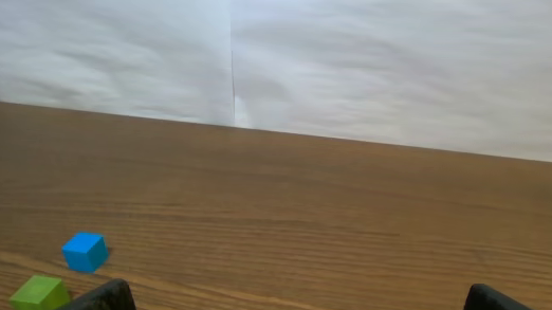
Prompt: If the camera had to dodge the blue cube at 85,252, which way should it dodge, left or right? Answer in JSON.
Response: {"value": "right"}

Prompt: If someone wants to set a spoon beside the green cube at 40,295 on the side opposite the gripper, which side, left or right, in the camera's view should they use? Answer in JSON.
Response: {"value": "left"}

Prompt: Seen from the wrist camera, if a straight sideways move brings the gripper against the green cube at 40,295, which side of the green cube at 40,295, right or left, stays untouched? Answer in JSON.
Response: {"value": "left"}

